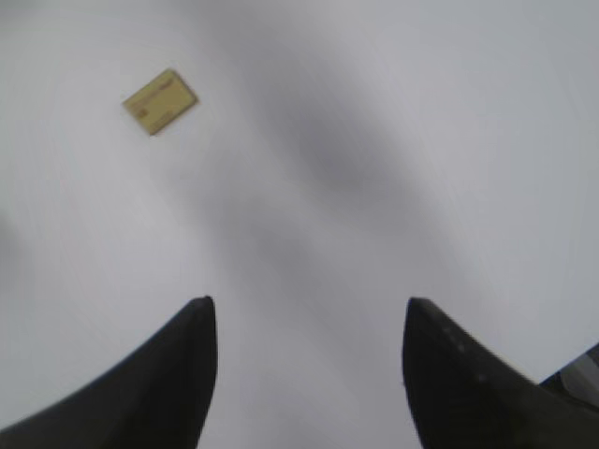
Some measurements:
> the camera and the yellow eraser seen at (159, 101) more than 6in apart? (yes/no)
Yes
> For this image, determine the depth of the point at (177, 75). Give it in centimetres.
24.4cm
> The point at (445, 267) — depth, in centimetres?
27.3cm
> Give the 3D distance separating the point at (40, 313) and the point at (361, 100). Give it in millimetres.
216mm
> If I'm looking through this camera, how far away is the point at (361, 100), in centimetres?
25.5cm
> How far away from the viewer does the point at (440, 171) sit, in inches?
10.3in
